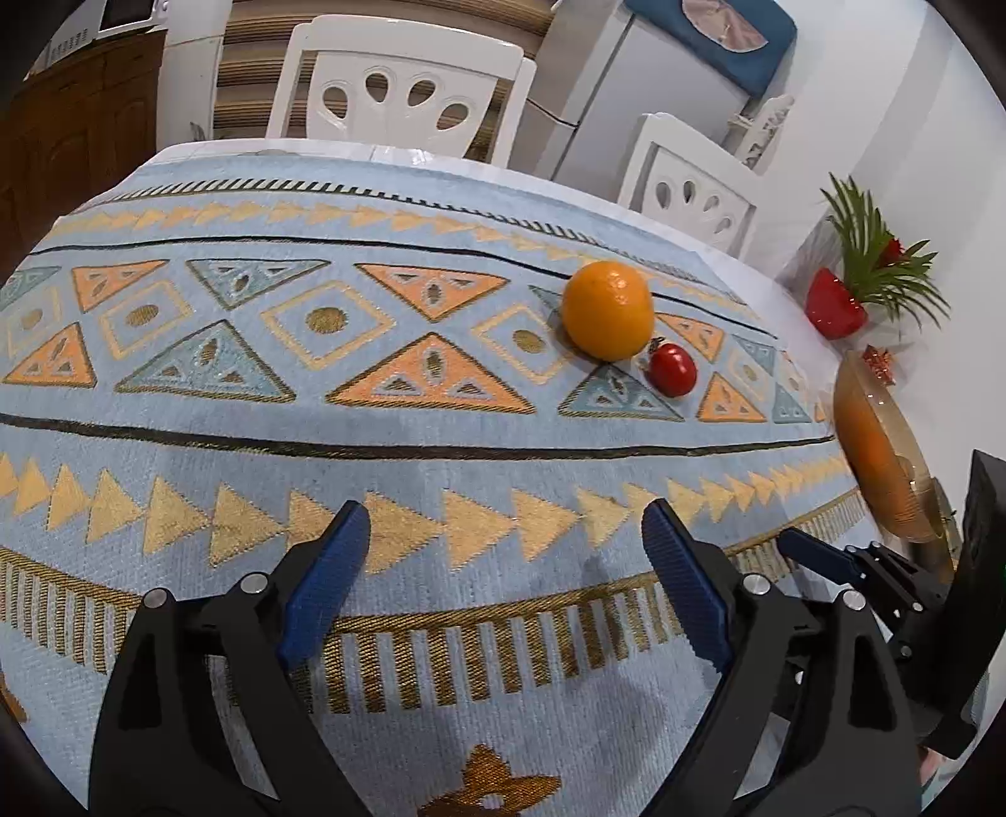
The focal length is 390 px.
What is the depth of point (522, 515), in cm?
13.9
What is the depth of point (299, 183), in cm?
22.2
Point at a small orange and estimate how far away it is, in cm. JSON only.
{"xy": [605, 301], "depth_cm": 18.2}
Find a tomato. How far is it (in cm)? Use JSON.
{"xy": [672, 367], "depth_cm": 20.7}
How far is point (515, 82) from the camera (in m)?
0.428
